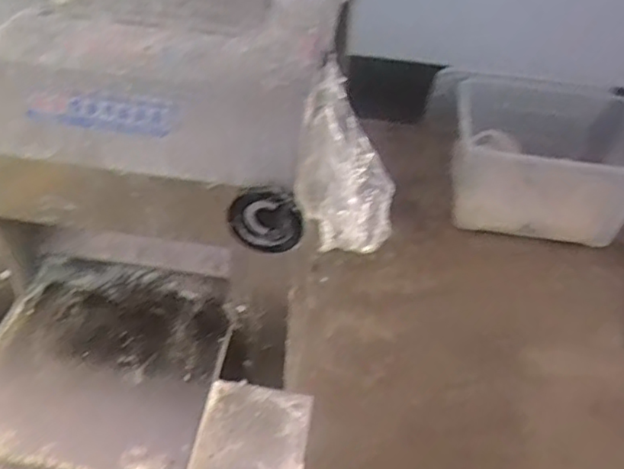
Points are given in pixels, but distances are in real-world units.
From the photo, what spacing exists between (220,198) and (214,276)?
25.7 cm

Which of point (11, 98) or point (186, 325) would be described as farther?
point (186, 325)

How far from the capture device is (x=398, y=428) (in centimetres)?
169.3

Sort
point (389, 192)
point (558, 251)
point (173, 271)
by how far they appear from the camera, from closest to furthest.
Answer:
point (173, 271) < point (389, 192) < point (558, 251)

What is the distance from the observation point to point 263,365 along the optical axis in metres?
1.00

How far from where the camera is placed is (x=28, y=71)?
0.77m

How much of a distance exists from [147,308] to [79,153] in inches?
12.75

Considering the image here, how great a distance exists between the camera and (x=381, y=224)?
125.4 cm

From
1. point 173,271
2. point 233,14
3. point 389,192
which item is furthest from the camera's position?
point 389,192

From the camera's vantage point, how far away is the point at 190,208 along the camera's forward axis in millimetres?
835

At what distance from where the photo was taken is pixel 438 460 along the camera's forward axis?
1667 mm

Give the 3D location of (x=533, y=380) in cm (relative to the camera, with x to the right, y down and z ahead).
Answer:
(65.8, 43.1, 180.3)

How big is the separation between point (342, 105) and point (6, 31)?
22.38 inches

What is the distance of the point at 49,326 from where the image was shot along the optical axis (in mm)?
966

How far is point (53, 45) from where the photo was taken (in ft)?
2.70

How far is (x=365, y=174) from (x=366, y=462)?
0.86 meters

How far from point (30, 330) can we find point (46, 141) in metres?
0.33

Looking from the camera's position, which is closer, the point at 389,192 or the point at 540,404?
the point at 389,192

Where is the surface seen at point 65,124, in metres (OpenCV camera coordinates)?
(-0.312, -0.139, 0.770)

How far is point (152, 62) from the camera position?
0.79 m

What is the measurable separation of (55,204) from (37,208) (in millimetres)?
29

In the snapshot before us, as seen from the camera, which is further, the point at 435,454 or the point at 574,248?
the point at 574,248

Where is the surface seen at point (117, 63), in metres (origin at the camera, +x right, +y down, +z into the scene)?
(-0.252, -0.220, 0.785)
